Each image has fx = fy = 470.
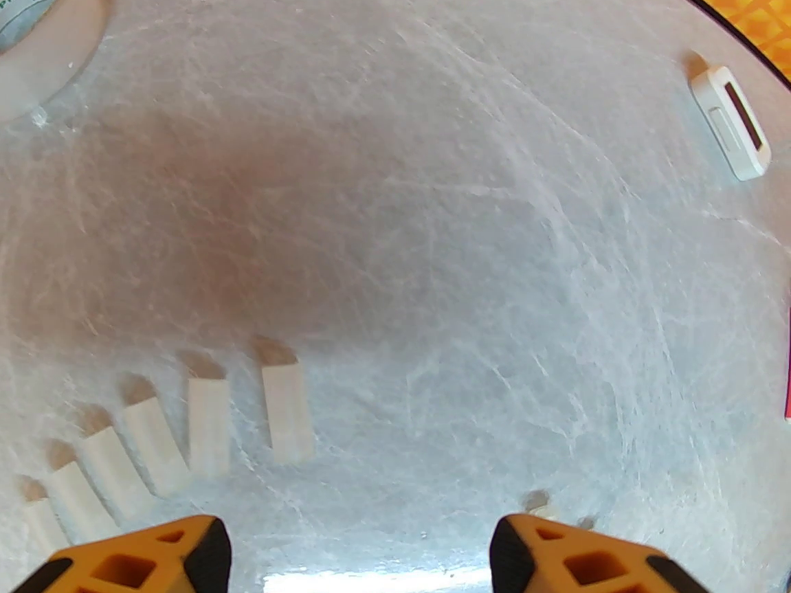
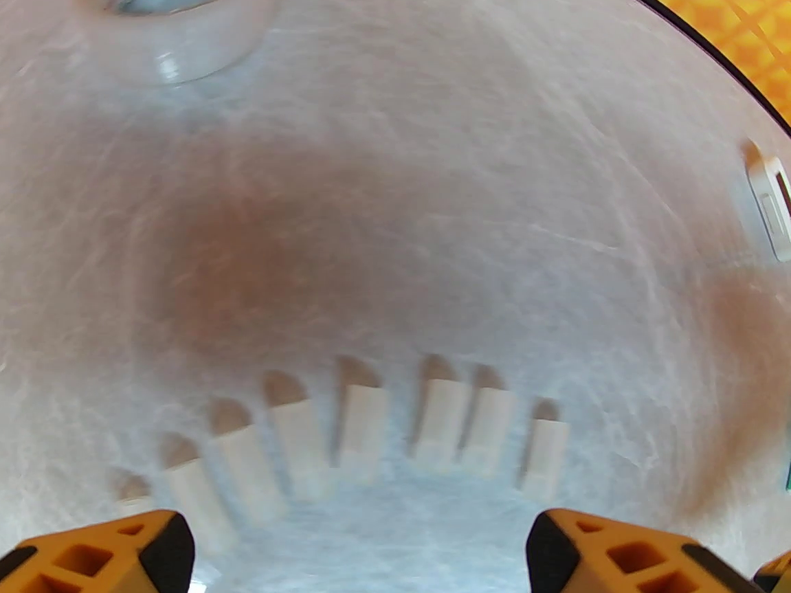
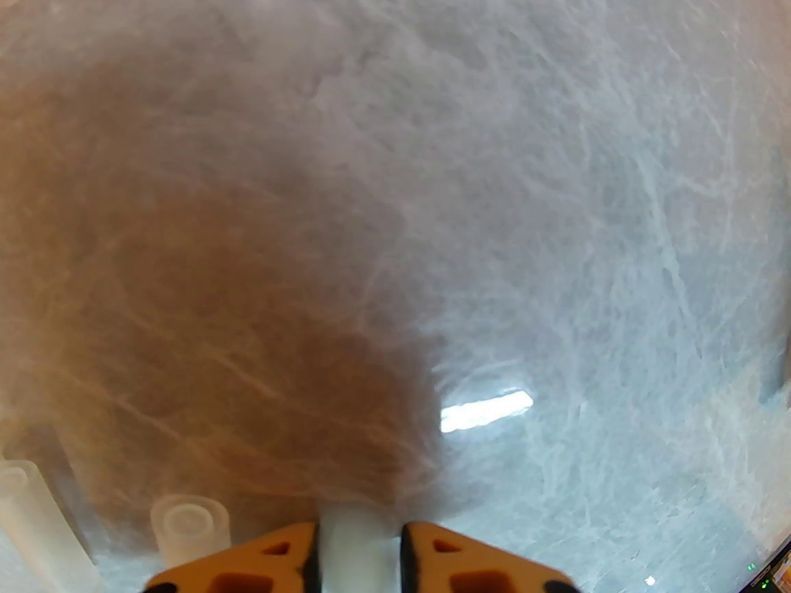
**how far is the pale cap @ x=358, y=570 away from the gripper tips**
0.020 m

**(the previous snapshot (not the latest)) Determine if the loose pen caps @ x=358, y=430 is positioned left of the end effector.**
No

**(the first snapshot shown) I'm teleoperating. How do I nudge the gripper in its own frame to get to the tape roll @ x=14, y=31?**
0.172 m to the left, 0.144 m up, 0.156 m forward

